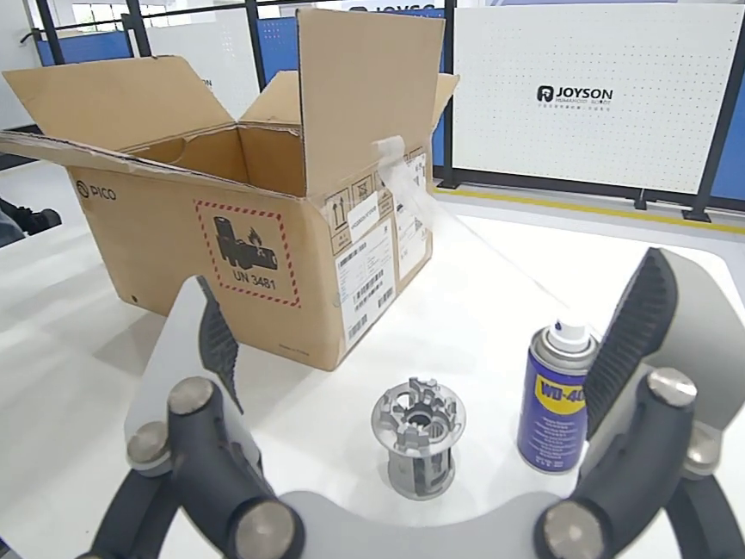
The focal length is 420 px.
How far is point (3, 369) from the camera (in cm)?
36.7
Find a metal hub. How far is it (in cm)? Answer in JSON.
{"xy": [418, 420], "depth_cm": 24.8}
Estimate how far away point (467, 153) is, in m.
2.679
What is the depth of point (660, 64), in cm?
205.0
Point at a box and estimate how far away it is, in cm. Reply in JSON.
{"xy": [276, 205], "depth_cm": 30.0}
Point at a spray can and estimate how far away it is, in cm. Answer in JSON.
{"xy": [563, 350], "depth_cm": 23.4}
